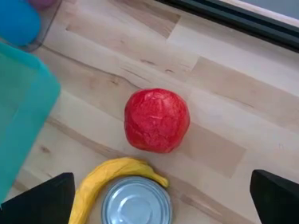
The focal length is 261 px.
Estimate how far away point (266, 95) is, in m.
0.33
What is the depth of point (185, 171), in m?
0.34
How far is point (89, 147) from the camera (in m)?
0.37
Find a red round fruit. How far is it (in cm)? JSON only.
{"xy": [158, 119], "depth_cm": 27.7}
